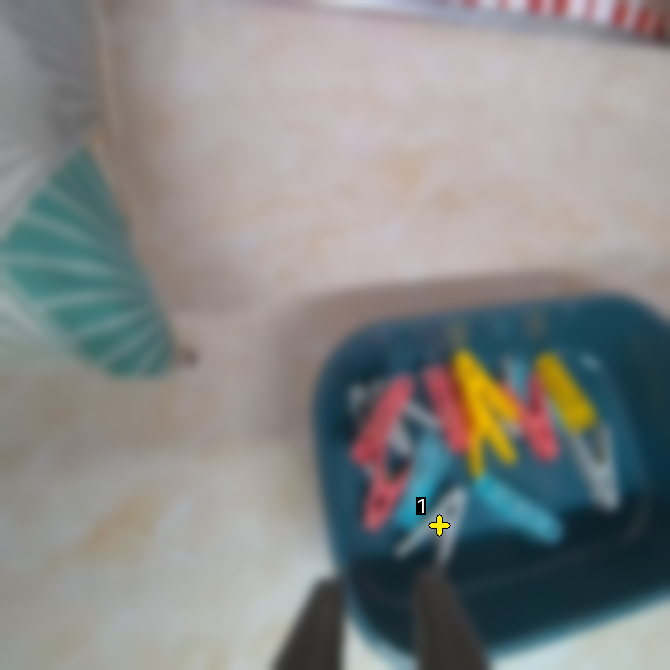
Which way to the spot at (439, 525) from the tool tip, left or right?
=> Right.
